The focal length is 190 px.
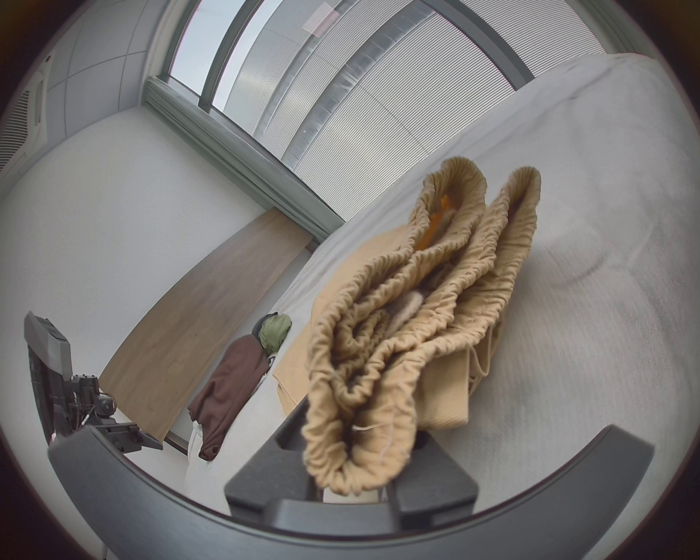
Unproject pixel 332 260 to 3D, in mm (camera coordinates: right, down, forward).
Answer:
(-54, -65, 602)

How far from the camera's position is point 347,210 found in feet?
4.185

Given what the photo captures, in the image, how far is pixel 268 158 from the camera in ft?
3.687

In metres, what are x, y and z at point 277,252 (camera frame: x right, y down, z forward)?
(-0.464, -0.179, 1.171)

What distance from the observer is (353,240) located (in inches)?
22.88

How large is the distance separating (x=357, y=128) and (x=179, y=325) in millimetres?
1383

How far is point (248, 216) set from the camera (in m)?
1.225

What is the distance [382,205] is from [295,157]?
3.019 ft

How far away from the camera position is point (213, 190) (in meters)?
1.119

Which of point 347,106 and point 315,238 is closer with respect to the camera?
point 347,106

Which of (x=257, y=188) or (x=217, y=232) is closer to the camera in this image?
(x=217, y=232)

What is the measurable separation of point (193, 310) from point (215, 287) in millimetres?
161

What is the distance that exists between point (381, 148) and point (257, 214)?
3.183 feet

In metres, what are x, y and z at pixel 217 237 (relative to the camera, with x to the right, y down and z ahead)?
(-0.829, -0.267, 1.022)

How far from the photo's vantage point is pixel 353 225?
2.772 feet

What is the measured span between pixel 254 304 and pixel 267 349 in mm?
592

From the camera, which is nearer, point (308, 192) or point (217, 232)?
point (217, 232)

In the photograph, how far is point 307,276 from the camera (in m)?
0.738

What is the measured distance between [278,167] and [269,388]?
1.312 meters

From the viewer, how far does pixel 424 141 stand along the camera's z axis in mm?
843

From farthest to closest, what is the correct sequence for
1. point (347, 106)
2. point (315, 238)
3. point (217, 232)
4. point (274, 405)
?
point (315, 238), point (217, 232), point (347, 106), point (274, 405)

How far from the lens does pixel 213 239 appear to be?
1.002 m

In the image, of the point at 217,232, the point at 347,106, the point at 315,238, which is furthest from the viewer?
the point at 315,238
